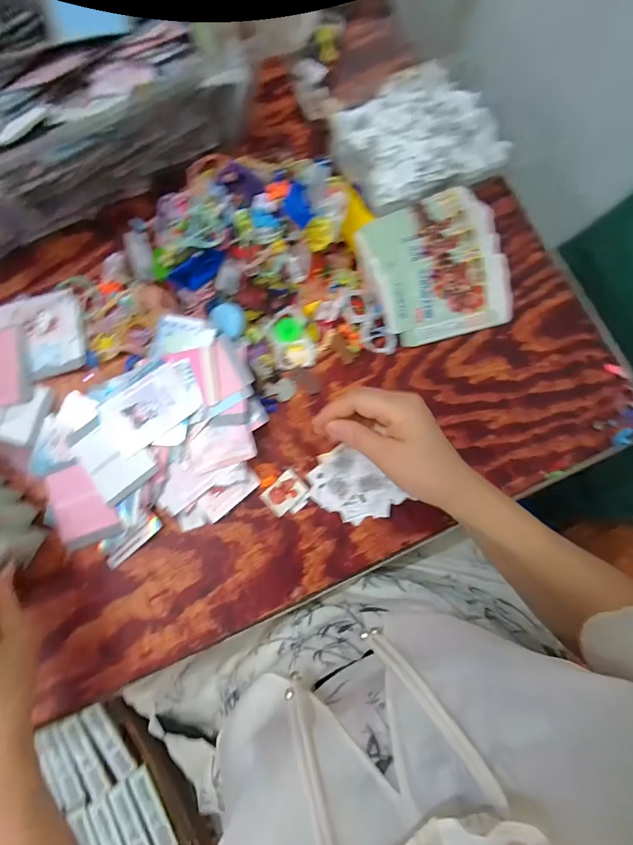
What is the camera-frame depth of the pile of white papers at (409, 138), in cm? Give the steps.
Edges: (346, 177), (479, 93)
Actual span across the line of sight ~ 18.5 cm
Apparent span = sqrt((479 - 346)**2 + (177 - 93)**2) = 157 px
Focal length ~ 390 px
Distance from the camera = focal length * actual span / apparent span = 390 * 18.5 / 157 = 46.0 cm
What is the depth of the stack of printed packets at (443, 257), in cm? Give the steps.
Edges: (424, 198), (466, 334)
Actual span across the line of sight ~ 15.5 cm
Apparent span = sqrt((466 - 424)**2 + (334 - 198)**2) = 142 px
Distance from the camera = focal length * actual span / apparent span = 390 * 15.5 / 142 = 42.6 cm
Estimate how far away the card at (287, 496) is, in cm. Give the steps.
Edges: (270, 511), (303, 479)
Actual span across the line of sight ~ 4.7 cm
Apparent span = sqrt((303 - 270)**2 + (511 - 479)**2) = 46 px
Distance from the camera = focal length * actual span / apparent span = 390 * 4.7 / 46 = 39.8 cm
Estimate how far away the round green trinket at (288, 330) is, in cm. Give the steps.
Edges: (273, 328), (304, 328)
Actual span across the line of sight ~ 3.5 cm
Apparent span = 304 - 273 = 31 px
Distance from the camera = focal length * actual span / apparent span = 390 * 3.5 / 31 = 44.0 cm
